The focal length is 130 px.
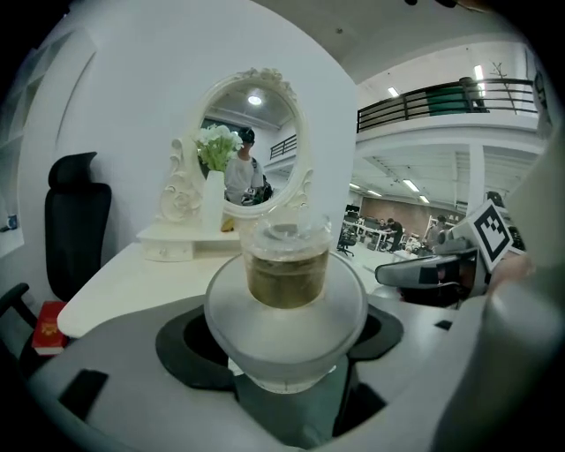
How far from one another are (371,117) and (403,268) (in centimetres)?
385.4

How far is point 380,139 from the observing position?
6.896 feet

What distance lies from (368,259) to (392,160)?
2896mm

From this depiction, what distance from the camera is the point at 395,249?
15.718 feet

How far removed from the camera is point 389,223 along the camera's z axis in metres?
4.885

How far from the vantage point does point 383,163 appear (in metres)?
3.117

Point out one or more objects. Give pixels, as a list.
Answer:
- small bottle (287, 266)

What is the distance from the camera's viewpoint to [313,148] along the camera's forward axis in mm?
636

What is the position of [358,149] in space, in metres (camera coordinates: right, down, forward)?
(1.736, -1.749, 2.576)

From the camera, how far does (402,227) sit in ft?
14.728

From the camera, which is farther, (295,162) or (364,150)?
(364,150)

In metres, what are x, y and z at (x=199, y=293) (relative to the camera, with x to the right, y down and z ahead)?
(-0.204, 0.165, 0.272)

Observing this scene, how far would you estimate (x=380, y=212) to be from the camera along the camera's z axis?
5189 mm

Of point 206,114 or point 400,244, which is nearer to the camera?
point 206,114

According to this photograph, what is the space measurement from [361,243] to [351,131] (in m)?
5.538

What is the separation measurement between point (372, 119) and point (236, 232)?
377.7cm

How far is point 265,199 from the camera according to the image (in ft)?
1.948

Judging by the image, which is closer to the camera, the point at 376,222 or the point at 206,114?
the point at 206,114
